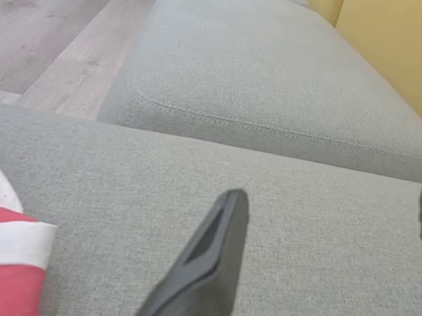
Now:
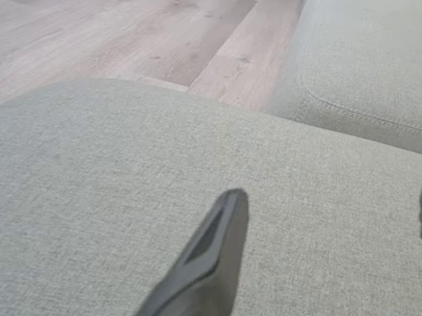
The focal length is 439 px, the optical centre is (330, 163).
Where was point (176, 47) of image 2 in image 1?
[8, 51]
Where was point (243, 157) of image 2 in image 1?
[27, 164]
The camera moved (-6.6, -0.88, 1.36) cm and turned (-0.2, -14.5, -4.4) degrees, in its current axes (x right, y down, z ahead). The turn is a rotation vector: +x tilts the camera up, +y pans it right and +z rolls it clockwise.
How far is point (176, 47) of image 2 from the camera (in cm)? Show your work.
Match in image 1: (8, 51)
Lens distortion: too large to triangulate
Estimated depth ≈ 145.0 cm
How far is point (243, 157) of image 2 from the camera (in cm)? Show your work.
Match in image 1: (27, 164)
Lens distortion: too large to triangulate
Estimated depth ≈ 34.6 cm
